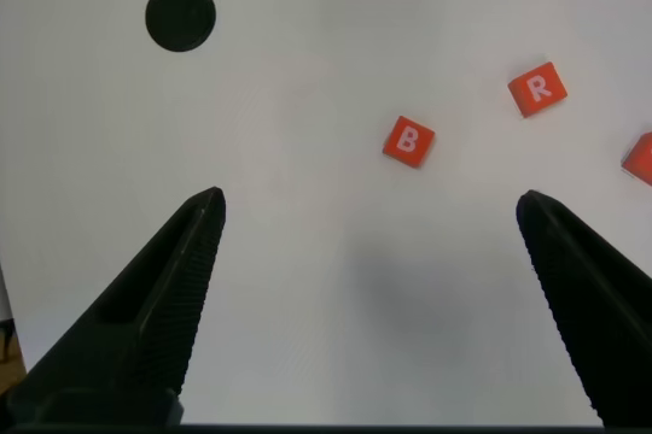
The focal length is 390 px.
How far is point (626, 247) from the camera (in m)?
0.298
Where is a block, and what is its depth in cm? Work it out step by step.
Pixel: (536, 88)
Opposite edges: (528, 71), (546, 106)
Span in pixels = √((546 - 528)² + (106 - 71)²) = 39 px
Physical span ≈ 2.9 cm
Distance from the camera = focal length × physical span / span in pixels = 390 × 2.9 / 39 = 29.0 cm
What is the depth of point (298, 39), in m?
0.309
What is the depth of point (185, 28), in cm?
31.4
